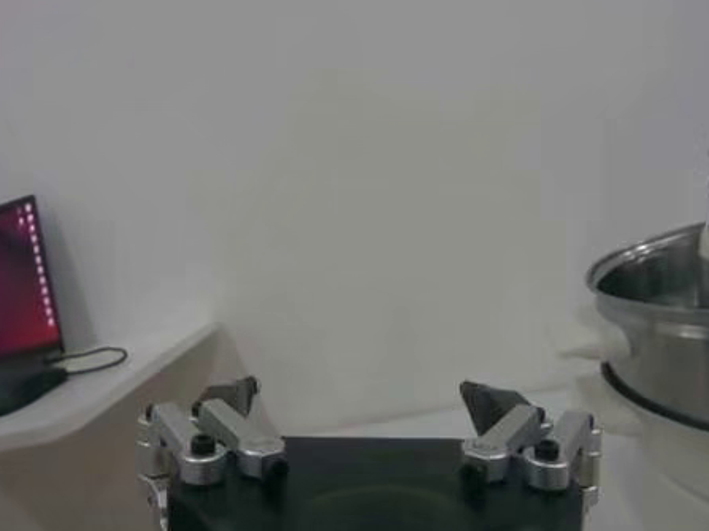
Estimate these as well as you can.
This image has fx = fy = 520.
Which one is more distant from the lens: the spot at pixel [690, 236] or the spot at pixel [443, 257]?
The spot at pixel [443, 257]
Which one is more distant from the lens: the spot at pixel [408, 279] or the spot at pixel [705, 351]?
The spot at pixel [408, 279]
Which one is more distant from the lens: the spot at pixel [275, 294] or the spot at pixel [18, 476]?
The spot at pixel [18, 476]
What's the straight distance from the spot at pixel [275, 294] over to the spot at pixel [18, 476] (cm)? Roughly is fine. Write numbers in words.
Sixty centimetres
How far away does the spot at pixel [332, 224] sit from the point where this was shot (cm)? Roughly is fine. Write numbers in words.
Seventy-five centimetres
Please compute the straight-line distance between the spot at pixel [332, 224] and the spot at pixel [690, 236]. [cm] Roughly is fine. Write numbers in words.
Forty-three centimetres
